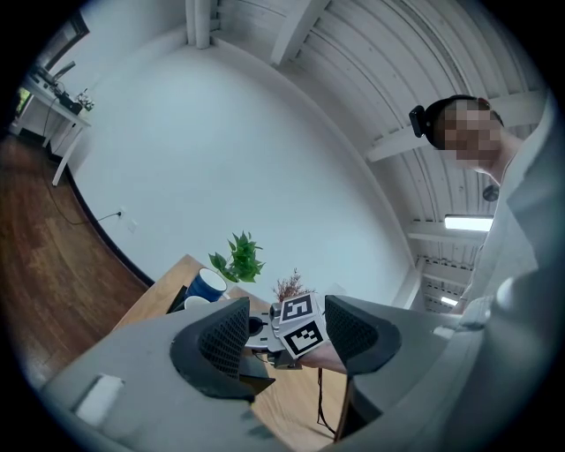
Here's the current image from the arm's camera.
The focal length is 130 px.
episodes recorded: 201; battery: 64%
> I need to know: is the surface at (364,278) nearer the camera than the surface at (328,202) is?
no
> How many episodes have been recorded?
201 episodes have been recorded.
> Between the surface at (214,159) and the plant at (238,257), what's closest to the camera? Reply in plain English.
That's the plant at (238,257).
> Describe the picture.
A fisheye view past gripper jaws shows a wooden table with plants and a blue and white container, a person in a headband with a blurred face, a white wall and a beamed ceiling.
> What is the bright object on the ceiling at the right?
It is a lit ceiling light.
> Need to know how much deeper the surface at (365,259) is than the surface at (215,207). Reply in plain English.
Around 538mm deeper.
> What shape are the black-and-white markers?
The black-and-white markers are square.
